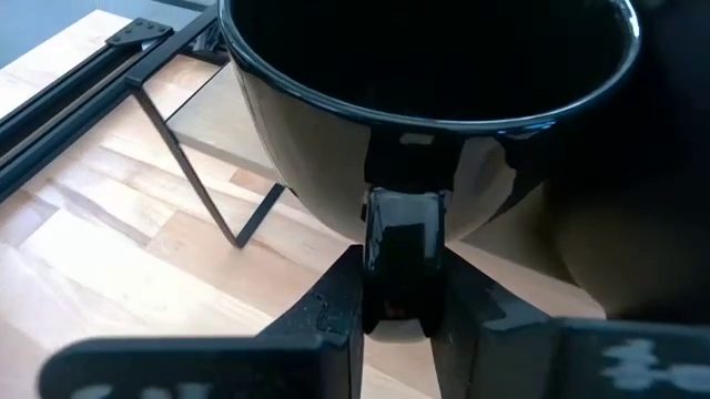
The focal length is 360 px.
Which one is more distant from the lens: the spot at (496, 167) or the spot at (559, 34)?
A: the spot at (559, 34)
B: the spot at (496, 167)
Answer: A
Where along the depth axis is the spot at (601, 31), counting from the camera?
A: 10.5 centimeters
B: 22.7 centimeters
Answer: A
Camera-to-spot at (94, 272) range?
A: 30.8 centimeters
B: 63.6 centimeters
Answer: A
